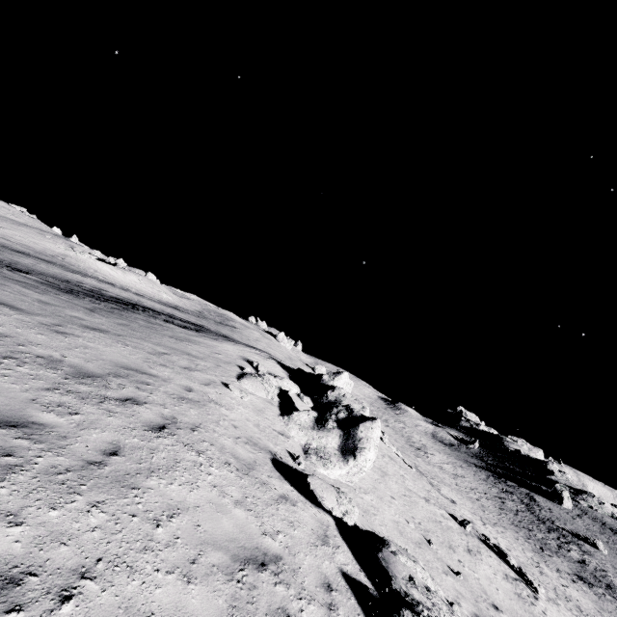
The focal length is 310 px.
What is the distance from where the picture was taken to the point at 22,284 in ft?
38.4

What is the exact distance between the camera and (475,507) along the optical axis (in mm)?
35031

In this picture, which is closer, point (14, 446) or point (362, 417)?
point (14, 446)

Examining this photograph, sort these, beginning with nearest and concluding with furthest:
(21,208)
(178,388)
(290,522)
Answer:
(290,522)
(178,388)
(21,208)

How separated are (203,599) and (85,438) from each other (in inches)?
118

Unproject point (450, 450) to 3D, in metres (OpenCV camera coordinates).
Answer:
(34.02, 34.02, 73.81)

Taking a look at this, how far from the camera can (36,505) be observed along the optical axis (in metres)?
3.42

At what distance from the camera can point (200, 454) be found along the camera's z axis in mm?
6086

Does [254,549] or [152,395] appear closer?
[254,549]

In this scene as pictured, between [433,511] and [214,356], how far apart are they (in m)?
13.7

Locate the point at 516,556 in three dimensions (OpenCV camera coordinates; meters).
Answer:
(15.07, 18.00, 22.38)

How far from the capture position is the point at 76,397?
5848 millimetres

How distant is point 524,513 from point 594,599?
2658cm

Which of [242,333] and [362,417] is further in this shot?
[242,333]

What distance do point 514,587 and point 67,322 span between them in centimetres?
2092

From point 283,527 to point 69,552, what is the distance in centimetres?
372

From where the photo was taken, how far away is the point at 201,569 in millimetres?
3895

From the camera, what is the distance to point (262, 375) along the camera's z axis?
14.6m

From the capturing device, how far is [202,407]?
8.38 m

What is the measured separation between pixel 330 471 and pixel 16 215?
58.3 m

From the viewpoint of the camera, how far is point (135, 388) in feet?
24.3

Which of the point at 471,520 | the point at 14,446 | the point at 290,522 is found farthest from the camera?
the point at 471,520

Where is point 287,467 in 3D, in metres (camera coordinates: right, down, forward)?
(-0.59, 4.52, 8.80)
